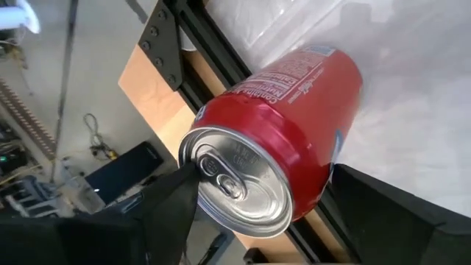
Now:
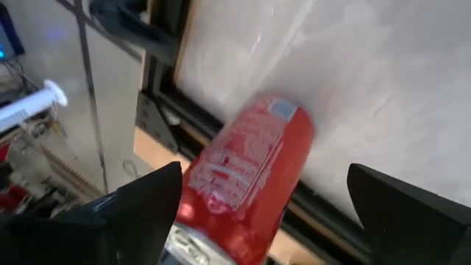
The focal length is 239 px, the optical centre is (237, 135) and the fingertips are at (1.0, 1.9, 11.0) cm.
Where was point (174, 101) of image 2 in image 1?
[198, 19]
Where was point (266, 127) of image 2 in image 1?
[303, 57]
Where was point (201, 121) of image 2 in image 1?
[221, 51]
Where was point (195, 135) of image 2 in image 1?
[208, 72]
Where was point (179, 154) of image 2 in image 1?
[179, 93]
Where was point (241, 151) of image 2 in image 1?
[276, 69]
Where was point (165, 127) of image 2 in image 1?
[176, 51]
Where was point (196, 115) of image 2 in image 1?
[218, 42]
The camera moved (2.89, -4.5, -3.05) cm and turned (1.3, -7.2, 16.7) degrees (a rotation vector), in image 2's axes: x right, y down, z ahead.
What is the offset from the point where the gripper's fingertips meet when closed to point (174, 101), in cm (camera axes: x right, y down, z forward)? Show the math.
In image 1: (198, 19)
Lens distortion: small
With the camera's turn undone = (198, 19) rotated by (-1.3, 7.2, -16.7) degrees = (198, 39)
Shift in y = 39 - 101 = -62 px
Pixels from centre = 39 - 135 = -96 px
Depth = (focal length * move down - pixels from centre * move ahead) / shift = (239 * (-4.5) - (-96) * (-3.05)) / (-62) = (-1075.5 - 292.8) / (-62) = -1368.3 / (-62) = 22.1 cm
Right of the camera = (x - centre x) * depth / focal length = (174 - 237) * 22.1 / 239 = -5.8 cm
Down from the camera = (y - centre y) * depth / focal length = (101 - 135) * 22.1 / 239 = -3.1 cm
From the fingertips = (right, down, depth) - fingertips = (-5.8, -3.1, 22.1) - (1.0, 1.9, 11.0) = (-6.8, -5.0, 11.1) cm
Is that point where the fingertips would close? no
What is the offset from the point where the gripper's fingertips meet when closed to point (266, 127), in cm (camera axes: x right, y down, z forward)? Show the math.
In image 1: (303, 57)
Lens distortion: small
With the camera's turn undone = (303, 57) rotated by (-1.3, 7.2, -16.7) degrees = (310, 40)
Shift in y = 40 - 127 = -87 px
Pixels from centre = 40 - 135 = -95 px
Depth = (focal length * move down - pixels from centre * move ahead) / shift = (239 * (-4.5) - (-95) * (-3.05)) / (-87) = (-1075.5 - 289.75) / (-87) = -1365.25 / (-87) = 15.7 cm
Right of the camera = (x - centre x) * depth / focal length = (266 - 237) * 15.7 / 239 = 1.9 cm
Down from the camera = (y - centre y) * depth / focal length = (127 - 135) * 15.7 / 239 = -0.5 cm
From the fingertips = (right, down, depth) - fingertips = (1.9, -0.5, 15.7) - (1.0, 1.9, 11.0) = (0.9, -2.4, 4.7) cm
Is that point where the fingertips would close? no
